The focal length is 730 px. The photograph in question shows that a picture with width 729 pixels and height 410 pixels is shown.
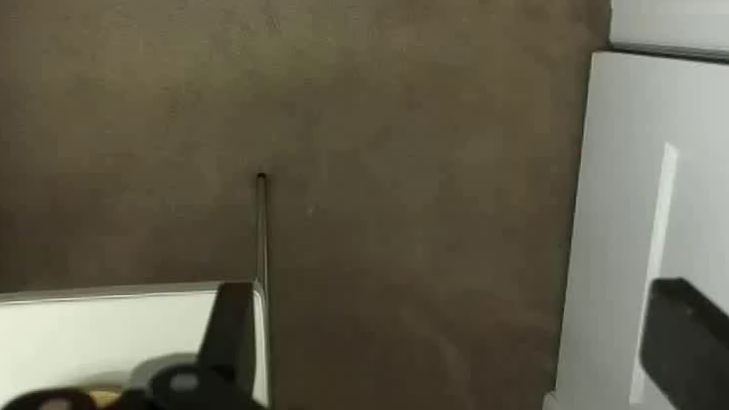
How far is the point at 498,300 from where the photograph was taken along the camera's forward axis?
1.569m

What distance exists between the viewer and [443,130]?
1.448 m

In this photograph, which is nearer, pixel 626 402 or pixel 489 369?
pixel 626 402

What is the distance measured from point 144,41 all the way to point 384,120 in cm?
47.2

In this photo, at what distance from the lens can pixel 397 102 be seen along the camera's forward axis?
55.73 inches

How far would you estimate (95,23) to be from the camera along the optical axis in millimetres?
1280

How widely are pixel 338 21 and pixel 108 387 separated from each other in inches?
30.70

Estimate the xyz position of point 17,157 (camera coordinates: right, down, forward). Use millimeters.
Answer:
(-645, -89, 1315)

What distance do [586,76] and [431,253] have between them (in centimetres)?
46.5

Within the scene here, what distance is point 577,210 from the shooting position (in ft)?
5.079

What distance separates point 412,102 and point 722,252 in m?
0.598

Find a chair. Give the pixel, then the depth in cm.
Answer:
(43,351), 87.2 cm

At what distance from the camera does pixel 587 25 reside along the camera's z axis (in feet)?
4.757

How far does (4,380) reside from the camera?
0.875m

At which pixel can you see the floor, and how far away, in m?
(410, 153), 1.447 m

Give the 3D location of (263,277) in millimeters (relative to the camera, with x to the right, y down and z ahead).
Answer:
(-202, 145, 1435)

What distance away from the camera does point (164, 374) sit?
11.4cm
